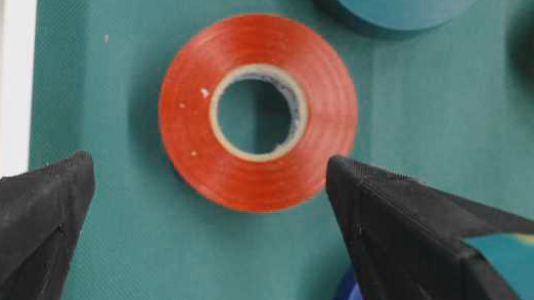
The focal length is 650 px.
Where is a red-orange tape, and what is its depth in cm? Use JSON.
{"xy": [266, 47], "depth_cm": 24.4}
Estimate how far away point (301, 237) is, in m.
0.257
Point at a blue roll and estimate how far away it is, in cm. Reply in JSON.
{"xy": [381, 0], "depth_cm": 24.9}
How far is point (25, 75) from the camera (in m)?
0.216
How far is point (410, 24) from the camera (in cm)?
24.9
